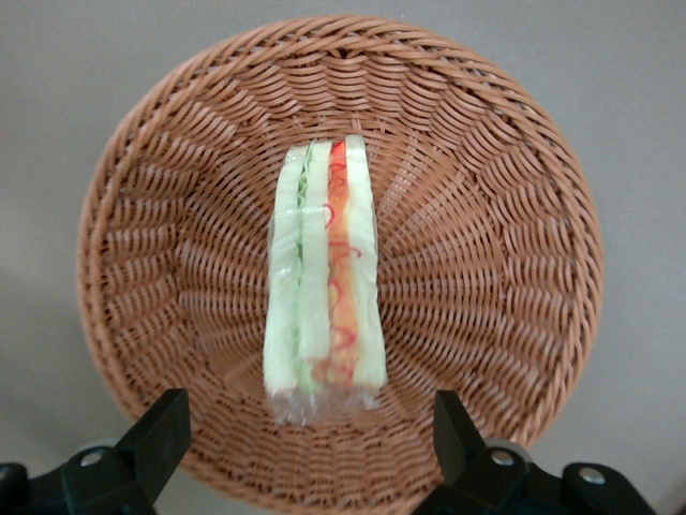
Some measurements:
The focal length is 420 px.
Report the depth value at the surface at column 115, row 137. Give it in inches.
8.4 in.
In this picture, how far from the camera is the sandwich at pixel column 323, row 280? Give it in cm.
17.6 cm.
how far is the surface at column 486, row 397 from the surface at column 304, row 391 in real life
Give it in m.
0.158 m.
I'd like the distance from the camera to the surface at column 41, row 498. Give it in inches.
3.8 in.
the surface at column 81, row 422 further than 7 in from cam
Yes.
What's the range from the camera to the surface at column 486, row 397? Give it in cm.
26.9 cm.
